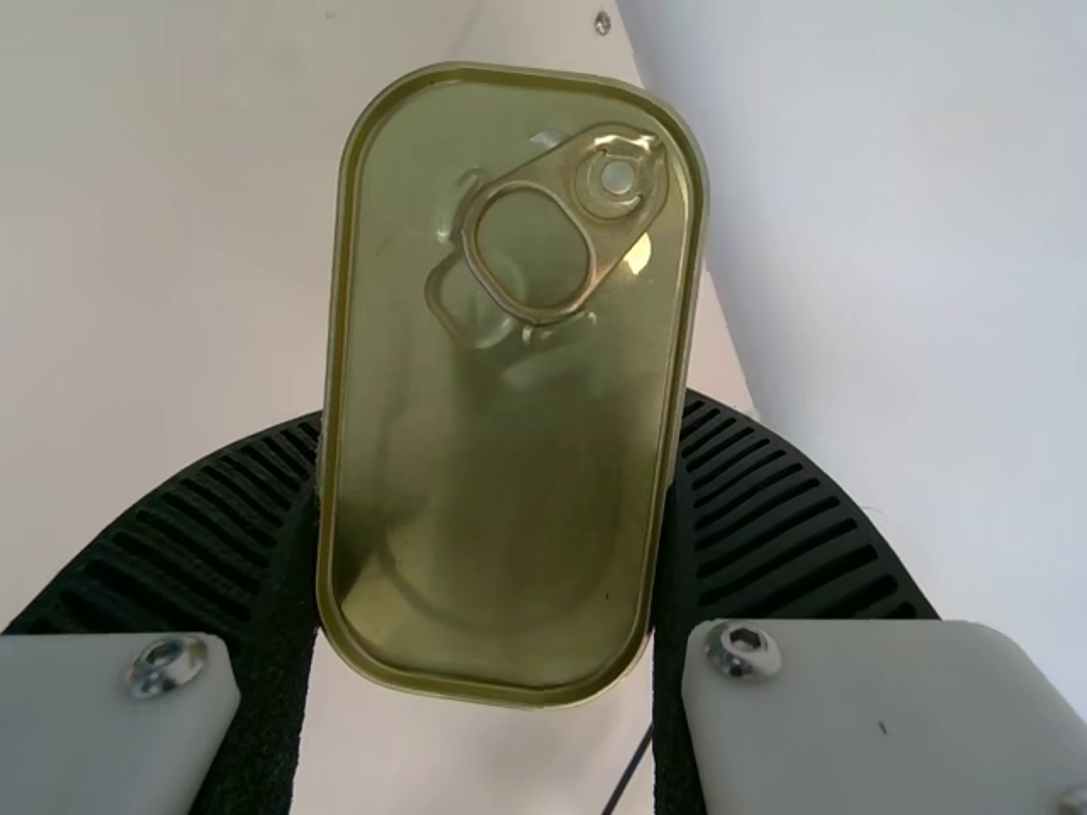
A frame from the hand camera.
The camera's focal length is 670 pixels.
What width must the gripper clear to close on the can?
about 2.1 in
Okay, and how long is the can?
about 3.7 in
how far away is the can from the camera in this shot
about 3.7 in
